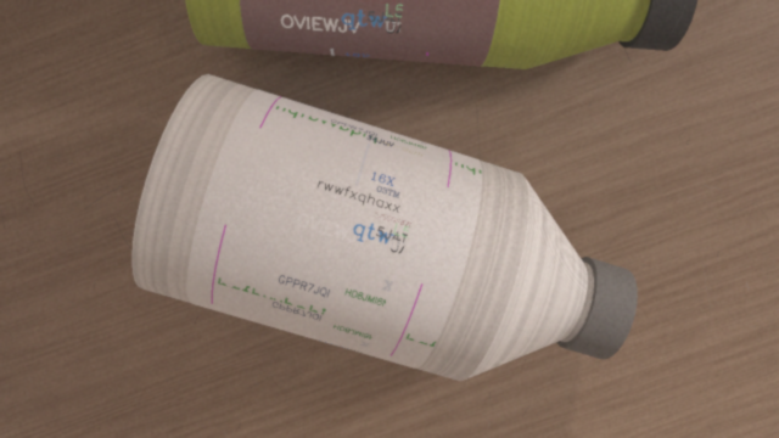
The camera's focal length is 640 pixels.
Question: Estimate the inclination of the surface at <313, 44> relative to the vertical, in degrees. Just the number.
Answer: 20

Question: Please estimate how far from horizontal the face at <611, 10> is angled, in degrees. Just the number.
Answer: 32

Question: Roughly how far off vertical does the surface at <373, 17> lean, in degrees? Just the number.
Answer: 52

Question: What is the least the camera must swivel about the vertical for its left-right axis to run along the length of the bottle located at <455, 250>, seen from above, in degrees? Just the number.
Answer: 18

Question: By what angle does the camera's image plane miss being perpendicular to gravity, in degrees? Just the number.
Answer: 9

